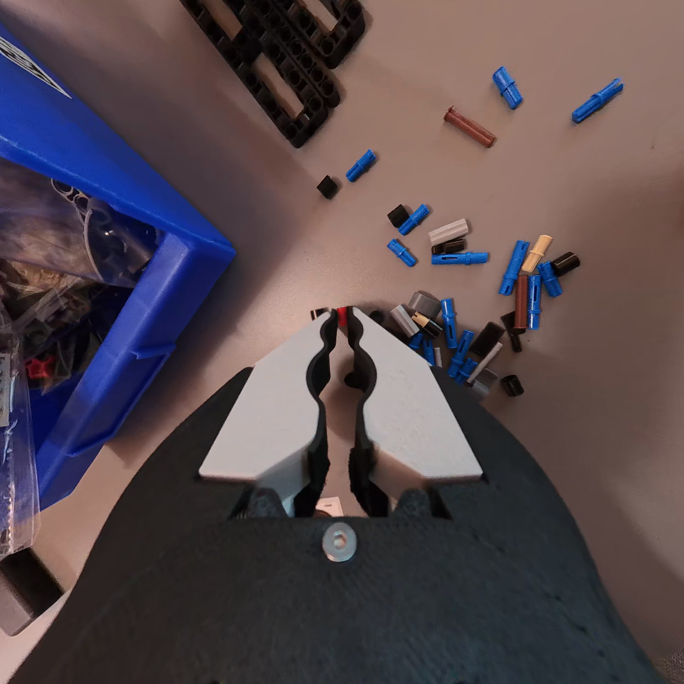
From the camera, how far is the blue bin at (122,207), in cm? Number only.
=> 8.6
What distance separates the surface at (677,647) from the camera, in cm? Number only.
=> 13.9
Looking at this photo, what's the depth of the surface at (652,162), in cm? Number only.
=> 11.4
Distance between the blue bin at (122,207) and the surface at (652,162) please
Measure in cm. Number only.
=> 19.4
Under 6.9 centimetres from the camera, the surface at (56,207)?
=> nope
